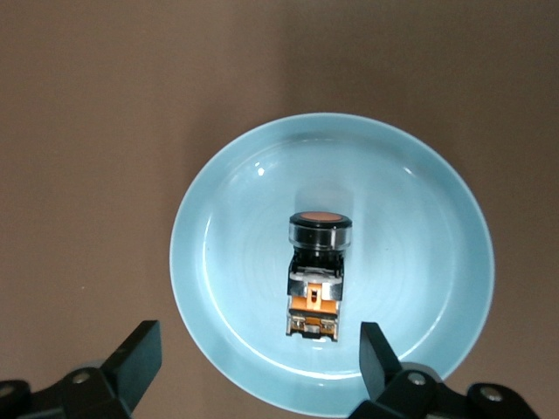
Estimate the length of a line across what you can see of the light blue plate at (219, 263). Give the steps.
Actual span ≈ 18.4 cm
Opposite edges: (181, 317), (477, 204)
Span in the image = √((477 − 181)² + (317 − 204)²) = 317 px
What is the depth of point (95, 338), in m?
0.257
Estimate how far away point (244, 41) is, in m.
0.195
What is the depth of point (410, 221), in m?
0.195
